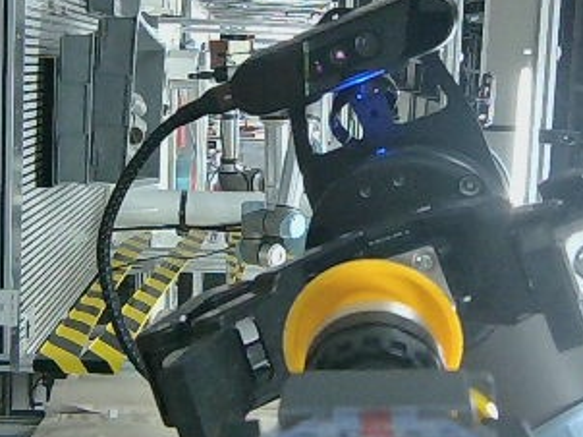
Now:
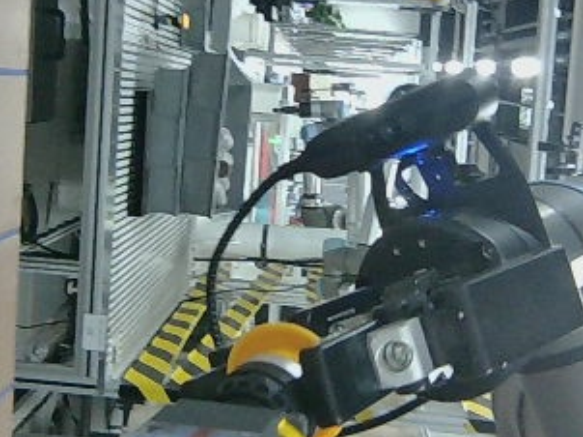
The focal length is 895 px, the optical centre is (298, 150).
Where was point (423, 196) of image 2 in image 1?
moved
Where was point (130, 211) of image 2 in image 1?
[39, 182]
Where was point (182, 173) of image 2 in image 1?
[92, 140]
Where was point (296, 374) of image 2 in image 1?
moved
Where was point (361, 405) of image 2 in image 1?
moved
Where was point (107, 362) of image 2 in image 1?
[20, 337]
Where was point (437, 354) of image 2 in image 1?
moved
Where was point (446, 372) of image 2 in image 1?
moved
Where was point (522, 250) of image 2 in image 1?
moved
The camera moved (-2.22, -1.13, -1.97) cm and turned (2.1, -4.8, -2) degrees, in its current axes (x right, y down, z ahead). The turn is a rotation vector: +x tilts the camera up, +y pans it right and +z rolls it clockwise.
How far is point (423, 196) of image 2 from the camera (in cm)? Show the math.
Same point in image 1: it moved, so can't triangulate
Depth by eye ≈ 43.8 cm
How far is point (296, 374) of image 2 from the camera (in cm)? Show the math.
Same point in image 1: it moved, so can't triangulate
Depth by eye ≈ 33.5 cm
